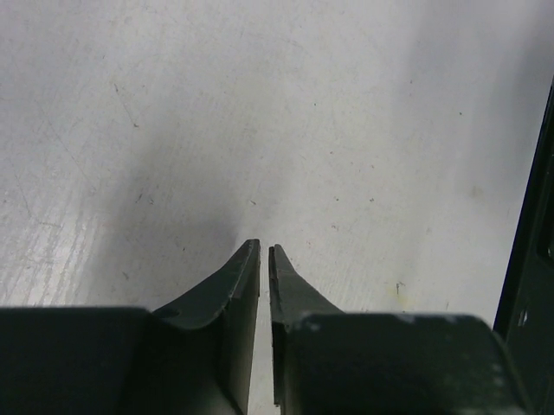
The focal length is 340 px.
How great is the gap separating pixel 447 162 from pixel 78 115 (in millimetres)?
229

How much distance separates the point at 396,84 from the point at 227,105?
0.387 feet

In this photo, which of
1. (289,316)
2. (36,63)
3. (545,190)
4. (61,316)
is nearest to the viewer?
(61,316)

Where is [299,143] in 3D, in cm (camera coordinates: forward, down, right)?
(19.3, -3.8, 1.4)

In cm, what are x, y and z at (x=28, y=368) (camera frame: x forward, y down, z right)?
(3.0, 1.4, -2.2)

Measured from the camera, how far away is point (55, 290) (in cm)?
14.5

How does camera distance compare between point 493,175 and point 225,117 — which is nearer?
point 225,117

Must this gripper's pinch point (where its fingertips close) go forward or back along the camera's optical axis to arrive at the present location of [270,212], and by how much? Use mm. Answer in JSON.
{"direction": "forward", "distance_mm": 37}

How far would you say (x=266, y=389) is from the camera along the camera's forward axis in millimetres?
185

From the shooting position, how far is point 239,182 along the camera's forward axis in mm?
179

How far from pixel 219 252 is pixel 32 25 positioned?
128 millimetres

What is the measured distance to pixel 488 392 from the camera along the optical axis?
1.14 inches

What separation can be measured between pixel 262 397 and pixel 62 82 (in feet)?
0.60

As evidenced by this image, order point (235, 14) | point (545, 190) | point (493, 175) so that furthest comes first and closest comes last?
point (545, 190)
point (493, 175)
point (235, 14)

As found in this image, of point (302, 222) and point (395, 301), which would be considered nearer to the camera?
point (302, 222)

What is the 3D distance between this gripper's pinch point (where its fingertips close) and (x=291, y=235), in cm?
4.4

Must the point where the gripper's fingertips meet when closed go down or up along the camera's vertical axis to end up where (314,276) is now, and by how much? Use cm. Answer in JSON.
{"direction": "down", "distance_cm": 2.1}

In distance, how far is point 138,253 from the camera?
0.522 ft

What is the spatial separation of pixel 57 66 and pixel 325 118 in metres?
0.14

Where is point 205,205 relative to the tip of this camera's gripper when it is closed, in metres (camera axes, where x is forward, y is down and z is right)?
(0.022, -0.020, -0.030)

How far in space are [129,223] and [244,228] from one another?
0.06 metres

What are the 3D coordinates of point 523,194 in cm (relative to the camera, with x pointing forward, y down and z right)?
(27.9, -1.4, 20.6)

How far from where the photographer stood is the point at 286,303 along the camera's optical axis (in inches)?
3.20

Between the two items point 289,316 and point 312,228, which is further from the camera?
point 312,228

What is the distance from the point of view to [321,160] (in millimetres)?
199

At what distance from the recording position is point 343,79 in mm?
205

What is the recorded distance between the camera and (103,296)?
0.15m
